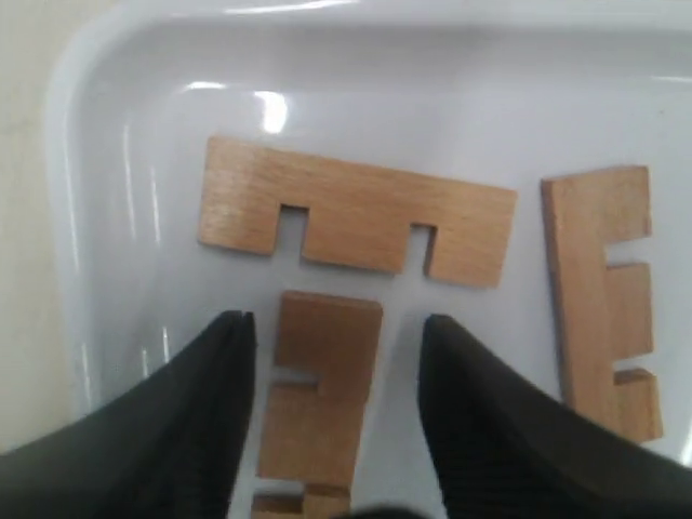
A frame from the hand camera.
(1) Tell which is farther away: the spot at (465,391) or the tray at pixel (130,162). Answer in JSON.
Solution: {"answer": "tray at pixel (130,162)"}
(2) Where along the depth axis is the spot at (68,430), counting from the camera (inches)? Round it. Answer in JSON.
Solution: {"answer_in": 3}
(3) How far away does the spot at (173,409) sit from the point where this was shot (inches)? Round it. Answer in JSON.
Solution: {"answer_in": 3}
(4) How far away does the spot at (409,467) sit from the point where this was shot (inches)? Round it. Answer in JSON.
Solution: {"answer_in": 6}
